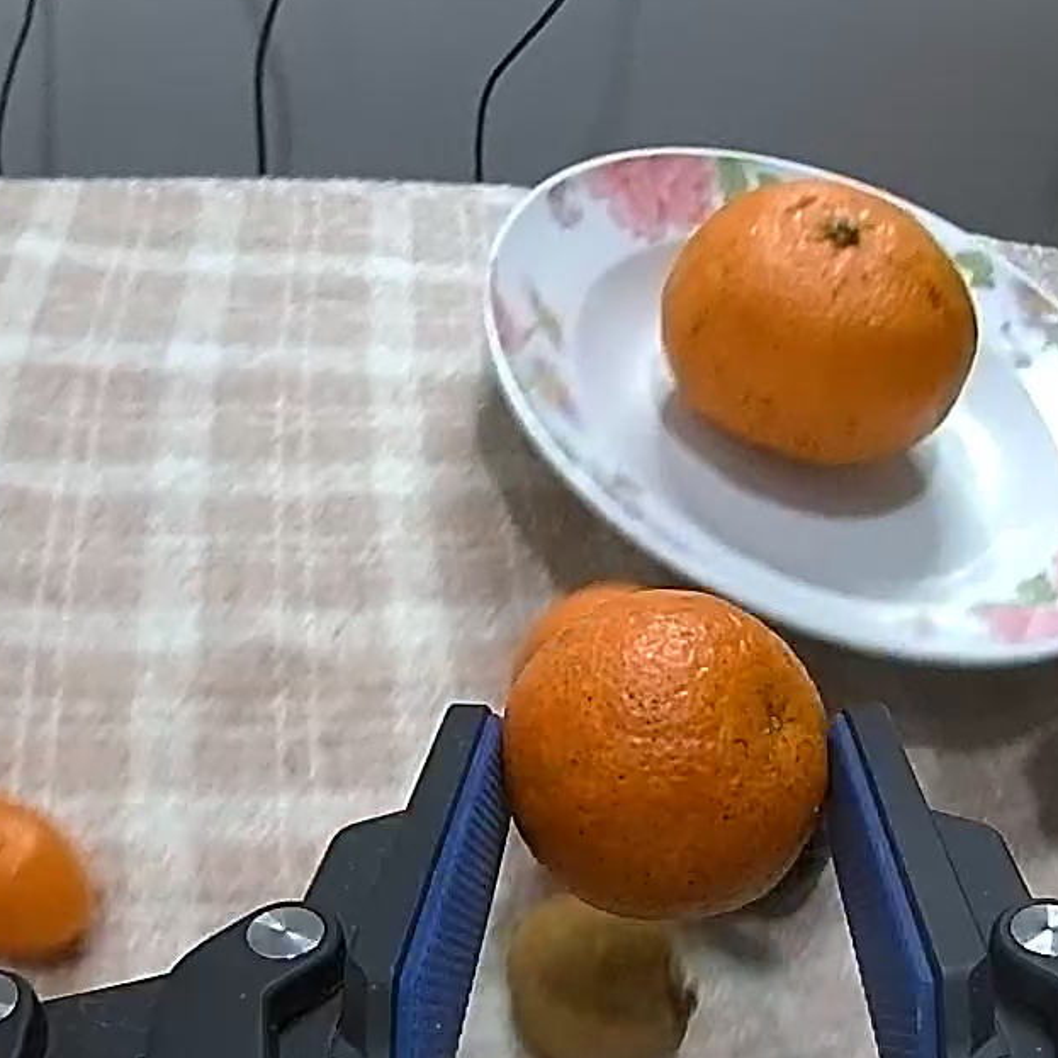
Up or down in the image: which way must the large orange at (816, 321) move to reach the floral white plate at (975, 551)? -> down
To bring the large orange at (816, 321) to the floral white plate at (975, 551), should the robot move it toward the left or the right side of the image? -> right
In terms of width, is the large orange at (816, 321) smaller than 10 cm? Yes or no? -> yes
